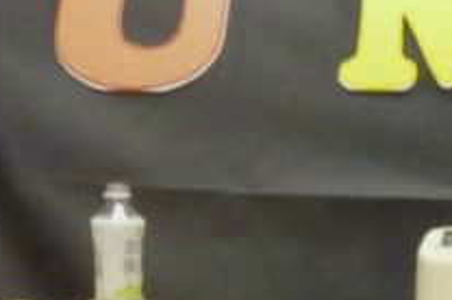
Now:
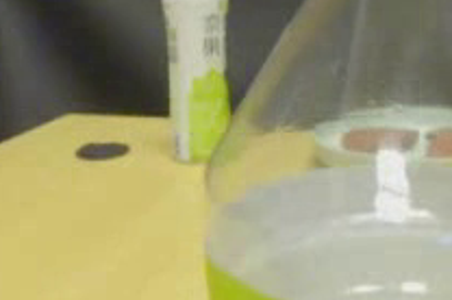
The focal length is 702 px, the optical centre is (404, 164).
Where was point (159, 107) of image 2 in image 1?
out of view
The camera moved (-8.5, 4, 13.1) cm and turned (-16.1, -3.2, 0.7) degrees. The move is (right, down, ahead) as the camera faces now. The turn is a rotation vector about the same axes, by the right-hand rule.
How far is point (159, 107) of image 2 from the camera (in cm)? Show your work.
Same point in image 1: out of view, so can't triangulate
Estimated depth: about 84.6 cm
